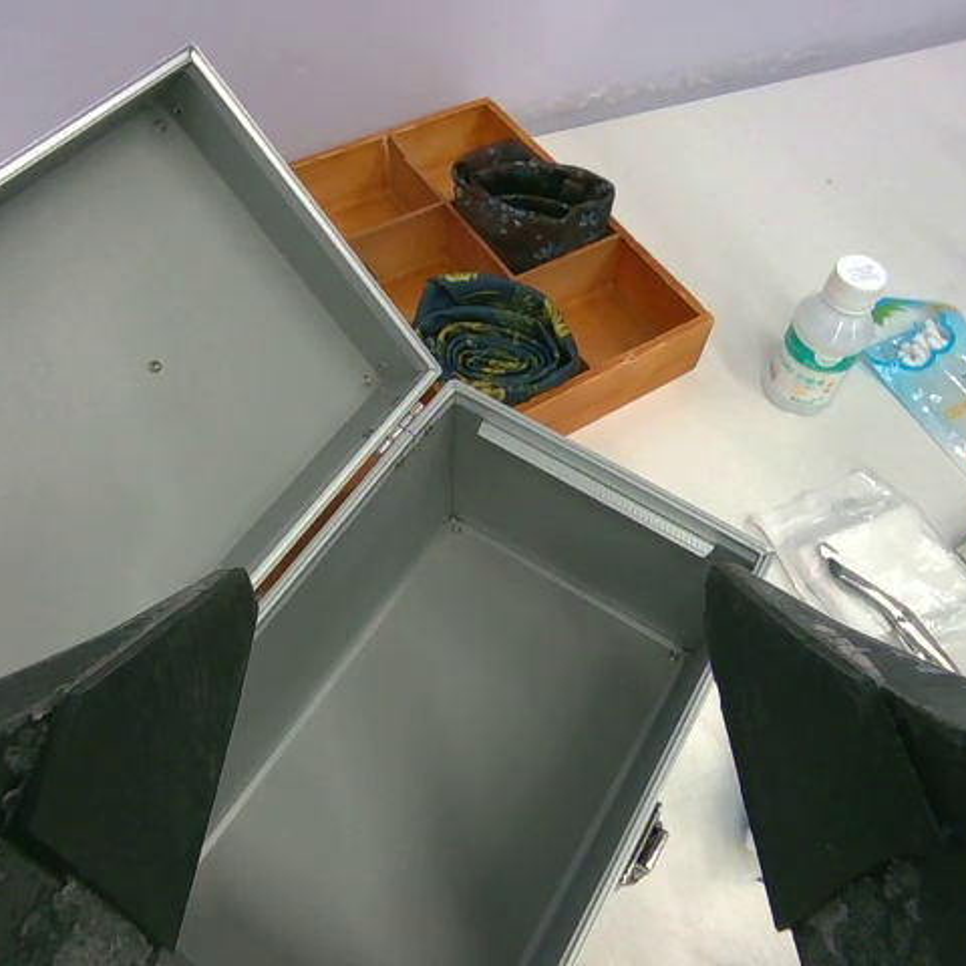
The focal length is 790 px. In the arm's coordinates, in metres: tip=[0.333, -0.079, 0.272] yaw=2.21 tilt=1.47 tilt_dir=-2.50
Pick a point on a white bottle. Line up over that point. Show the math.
White bottle: at (834, 327)
Going straight down, the gripper lands at: (474, 830)
Offset right in the image ~ 0.202 m
Offset up in the image ~ 0.250 m
Image right, in the arm's axes = (cos(yaw), sin(yaw)) = (cos(2.21), sin(2.21)) = (-0.597, 0.803)
Image up, in the arm's axes = (-sin(yaw), cos(yaw)) = (-0.803, -0.597)
Move = offset right * image right + offset up * image up = 0.202 * (-0.597, 0.803) + 0.250 * (-0.803, -0.597) = (-0.321, 0.013) m
New position = tip + move = (0.333, -0.079) + (-0.321, 0.013) = (0.012, -0.066) m
Length of the move = sqrt((-0.321)**2 + 0.013**2) = 0.321 m
Lined up already (within 0.02 m)? 0.321 >= 0.02, so no
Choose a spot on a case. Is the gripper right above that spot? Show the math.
Case: at (123, 373)
Going straight down, the gripper lands at: (474, 830)
Offset right in the image ~ -0.134 m
Offset up in the image ~ 0.132 m
Image right, in the arm's axes = (cos(yaw), sin(yaw)) = (cos(2.21), sin(2.21)) = (-0.597, 0.803)
Image up, in the arm's axes = (-sin(yaw), cos(yaw)) = (-0.803, -0.597)
Move = offset right * image right + offset up * image up = -0.134 * (-0.597, 0.803) + 0.132 * (-0.803, -0.597) = (-0.026, -0.186) m
New position = tip + move = (0.333, -0.079) + (-0.026, -0.186) = (0.307, -0.265) m
Length of the move = sqrt((-0.026)**2 + (-0.186)**2) = 0.188 m
Lined up (within 0.02 m)? 0.188 >= 0.02, so no
